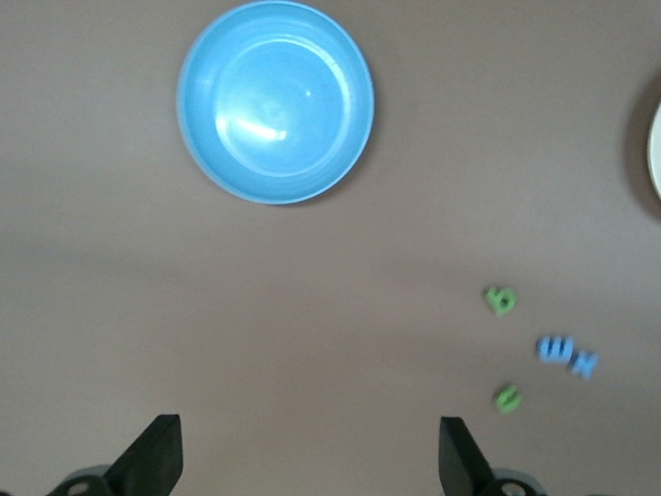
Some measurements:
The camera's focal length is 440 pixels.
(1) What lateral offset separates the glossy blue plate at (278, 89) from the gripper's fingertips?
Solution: About 5.3 centimeters left, I think.
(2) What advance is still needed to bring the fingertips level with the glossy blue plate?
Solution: I'd say 31.7 centimeters.
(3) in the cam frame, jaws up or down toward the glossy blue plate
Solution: It has to go up to point at the glossy blue plate.
